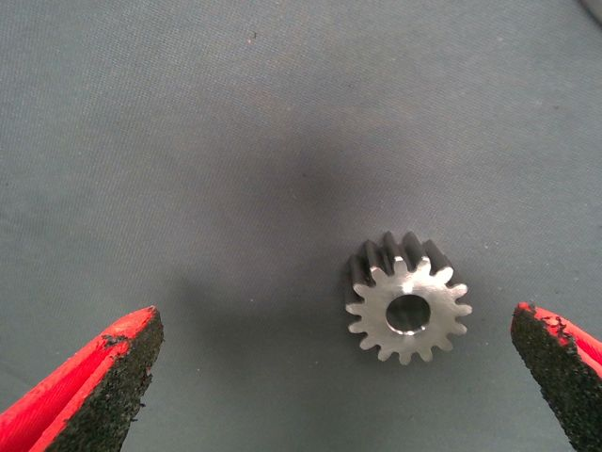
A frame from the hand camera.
the spot at 214,222 distance from viewpoint = 12.8 cm.
point-to-point distance the spot at 299,53–the spot at 214,222 = 6.2 cm.
spatial distance the spot at 102,279 to the spot at 201,124 = 7.3 cm.
the spot at 102,279 observed depth = 13.8 cm.
